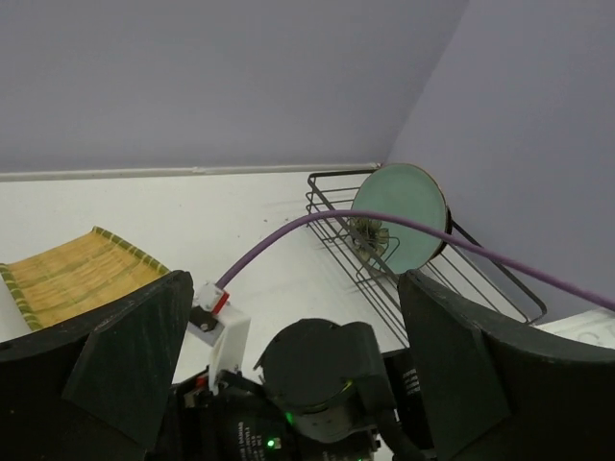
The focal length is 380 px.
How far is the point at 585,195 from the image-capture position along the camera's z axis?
71.2 cm

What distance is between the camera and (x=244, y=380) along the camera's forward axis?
0.996 ft

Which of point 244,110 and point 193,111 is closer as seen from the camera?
point 193,111

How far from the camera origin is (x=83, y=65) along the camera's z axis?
0.559m

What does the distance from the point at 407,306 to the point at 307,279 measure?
19.70 inches

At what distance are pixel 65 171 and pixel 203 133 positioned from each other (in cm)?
25.0

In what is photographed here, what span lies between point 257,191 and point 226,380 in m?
0.539

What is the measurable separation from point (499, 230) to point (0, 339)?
2.956 ft

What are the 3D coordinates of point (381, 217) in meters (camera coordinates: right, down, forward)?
(0.125, -0.033, 0.662)

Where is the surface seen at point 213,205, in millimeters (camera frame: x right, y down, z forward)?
(-180, -58, 703)

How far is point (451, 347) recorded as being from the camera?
0.326ft

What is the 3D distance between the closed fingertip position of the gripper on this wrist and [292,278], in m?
0.485

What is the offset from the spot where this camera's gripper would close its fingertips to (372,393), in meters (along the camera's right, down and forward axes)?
(0.042, 0.074, 0.065)

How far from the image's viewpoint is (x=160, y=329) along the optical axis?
12.0cm

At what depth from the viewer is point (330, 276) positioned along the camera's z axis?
665 mm

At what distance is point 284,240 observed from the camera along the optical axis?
0.695 metres

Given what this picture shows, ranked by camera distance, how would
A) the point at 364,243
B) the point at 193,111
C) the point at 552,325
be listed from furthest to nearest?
1. the point at 193,111
2. the point at 364,243
3. the point at 552,325

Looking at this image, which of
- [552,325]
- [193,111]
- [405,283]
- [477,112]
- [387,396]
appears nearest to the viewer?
[405,283]

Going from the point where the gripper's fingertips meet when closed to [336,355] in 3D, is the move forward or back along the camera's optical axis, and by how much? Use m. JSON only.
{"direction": "forward", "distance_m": 0.065}

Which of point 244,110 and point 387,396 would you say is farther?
point 244,110

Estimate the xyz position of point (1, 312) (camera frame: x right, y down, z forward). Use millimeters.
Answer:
(-357, 89, 430)

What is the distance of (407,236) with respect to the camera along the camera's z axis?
0.664 metres

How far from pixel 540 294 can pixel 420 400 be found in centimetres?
69.2

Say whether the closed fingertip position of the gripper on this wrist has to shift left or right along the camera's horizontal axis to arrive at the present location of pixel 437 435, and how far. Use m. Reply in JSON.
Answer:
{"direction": "right", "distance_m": 0.044}

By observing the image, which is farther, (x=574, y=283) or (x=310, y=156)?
(x=310, y=156)

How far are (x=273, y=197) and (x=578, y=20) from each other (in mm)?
662

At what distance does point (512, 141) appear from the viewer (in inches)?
31.81
